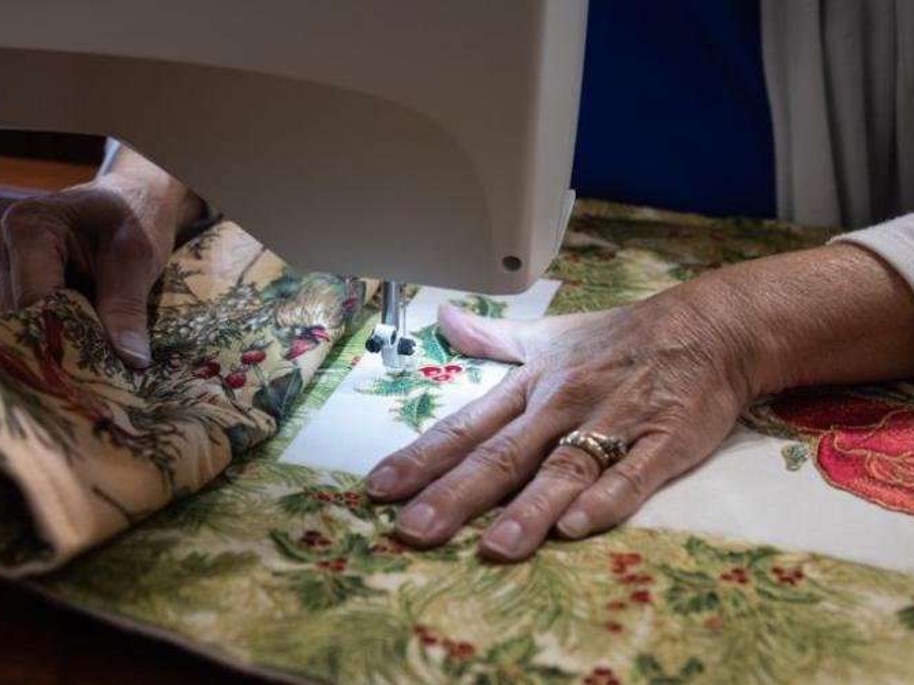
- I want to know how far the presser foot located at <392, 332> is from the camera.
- Approximately 25.0 inches
